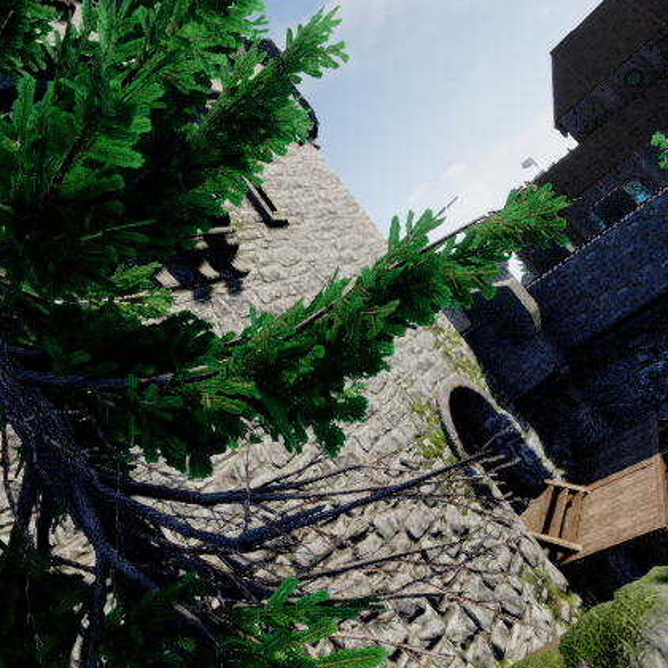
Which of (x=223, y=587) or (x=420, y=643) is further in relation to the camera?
(x=420, y=643)

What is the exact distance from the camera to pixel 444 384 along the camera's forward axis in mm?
13338

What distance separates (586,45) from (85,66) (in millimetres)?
48402

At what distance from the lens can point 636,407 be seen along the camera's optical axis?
17855mm

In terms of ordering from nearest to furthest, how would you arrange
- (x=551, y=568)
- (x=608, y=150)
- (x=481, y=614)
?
(x=481, y=614)
(x=551, y=568)
(x=608, y=150)

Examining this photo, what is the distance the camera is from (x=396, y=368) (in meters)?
12.5

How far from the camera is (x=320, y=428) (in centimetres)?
162

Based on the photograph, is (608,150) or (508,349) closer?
(508,349)

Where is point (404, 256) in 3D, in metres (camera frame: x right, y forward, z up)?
(0.23, 1.62, 0.26)

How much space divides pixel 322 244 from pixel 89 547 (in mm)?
9273

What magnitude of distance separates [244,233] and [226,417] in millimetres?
9538

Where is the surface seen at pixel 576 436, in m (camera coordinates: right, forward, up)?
(7.73, 16.75, -3.16)

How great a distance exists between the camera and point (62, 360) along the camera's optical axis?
239 cm

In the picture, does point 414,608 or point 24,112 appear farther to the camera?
point 414,608

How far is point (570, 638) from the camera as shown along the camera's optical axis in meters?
5.24

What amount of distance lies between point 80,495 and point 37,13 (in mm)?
3146

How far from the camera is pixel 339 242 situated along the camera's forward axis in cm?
1421

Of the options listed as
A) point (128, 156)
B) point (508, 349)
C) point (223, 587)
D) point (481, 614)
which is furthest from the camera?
point (508, 349)

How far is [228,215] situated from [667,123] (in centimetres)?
3728

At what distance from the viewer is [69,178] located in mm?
2105

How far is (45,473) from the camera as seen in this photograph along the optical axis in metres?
2.48

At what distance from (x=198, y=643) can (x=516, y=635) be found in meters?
8.72

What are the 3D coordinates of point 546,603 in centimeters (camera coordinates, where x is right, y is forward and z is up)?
(401, 1027, -501)
